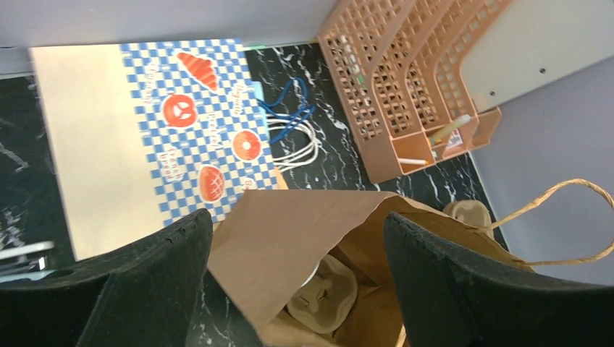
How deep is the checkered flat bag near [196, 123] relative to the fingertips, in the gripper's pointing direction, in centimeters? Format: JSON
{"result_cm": 27.3}
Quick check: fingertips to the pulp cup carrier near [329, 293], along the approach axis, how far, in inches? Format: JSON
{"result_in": 3.6}
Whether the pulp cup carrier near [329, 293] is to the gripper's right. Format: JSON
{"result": true}
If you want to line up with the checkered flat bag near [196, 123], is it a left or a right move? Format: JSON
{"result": "left"}
